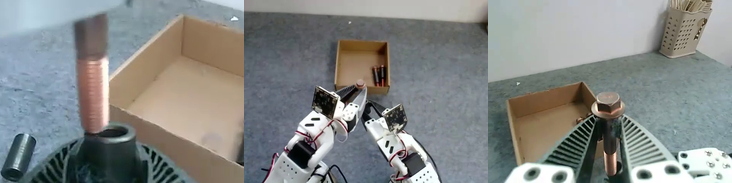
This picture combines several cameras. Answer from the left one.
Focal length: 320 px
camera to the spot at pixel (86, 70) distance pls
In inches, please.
3.6 in
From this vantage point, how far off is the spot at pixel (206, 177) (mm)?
220 mm
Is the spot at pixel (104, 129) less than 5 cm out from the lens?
no
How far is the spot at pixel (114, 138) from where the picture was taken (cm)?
10.5 cm
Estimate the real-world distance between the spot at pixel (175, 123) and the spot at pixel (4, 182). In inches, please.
5.8 in
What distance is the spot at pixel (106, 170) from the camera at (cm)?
10.6 cm
